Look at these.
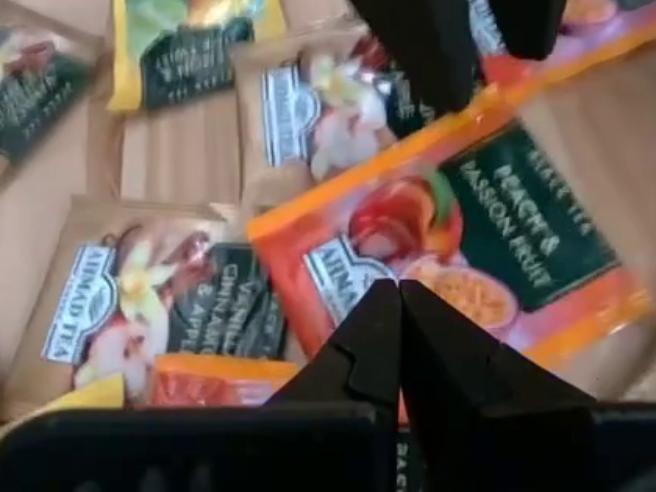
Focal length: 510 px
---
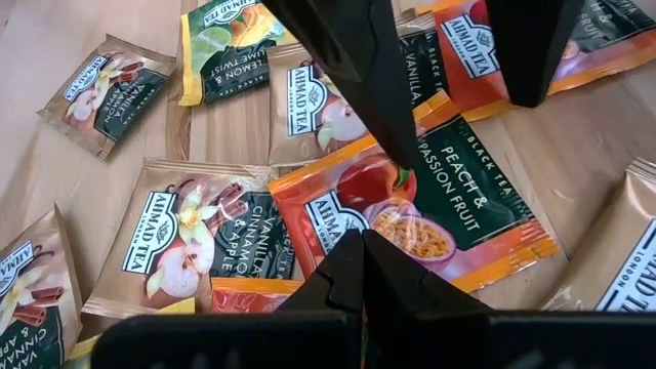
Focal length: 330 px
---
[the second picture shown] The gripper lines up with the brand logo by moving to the left.
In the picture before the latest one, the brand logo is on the left.
